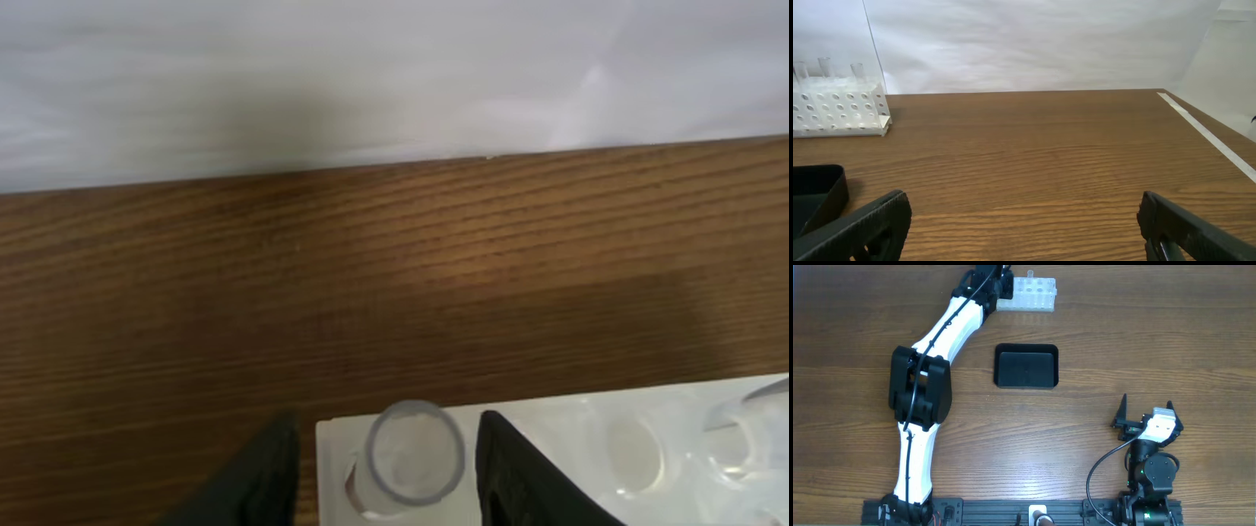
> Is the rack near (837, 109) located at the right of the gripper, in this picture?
No.
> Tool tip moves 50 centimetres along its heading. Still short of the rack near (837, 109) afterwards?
No.
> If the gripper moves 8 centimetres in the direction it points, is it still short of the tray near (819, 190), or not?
Yes.
